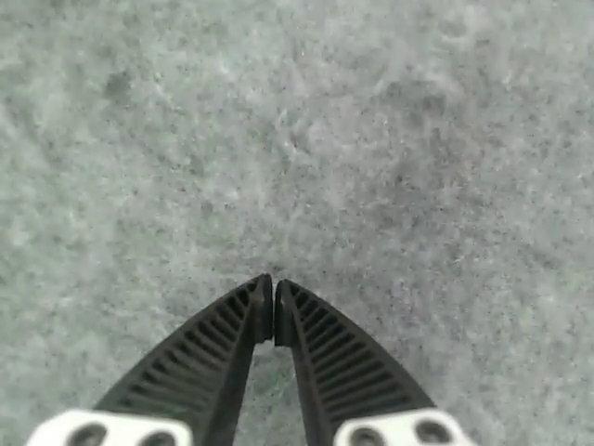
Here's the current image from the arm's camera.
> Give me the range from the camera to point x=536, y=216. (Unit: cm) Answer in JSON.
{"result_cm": 15.4}
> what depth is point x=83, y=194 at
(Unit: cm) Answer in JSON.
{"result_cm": 12.4}
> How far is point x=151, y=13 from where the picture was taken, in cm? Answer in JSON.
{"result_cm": 13.3}
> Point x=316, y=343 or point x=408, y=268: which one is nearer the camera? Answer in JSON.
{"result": "point x=316, y=343"}
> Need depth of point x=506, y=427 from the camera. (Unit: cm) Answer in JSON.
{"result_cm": 14.4}
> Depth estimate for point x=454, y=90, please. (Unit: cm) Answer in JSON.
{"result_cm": 15.2}
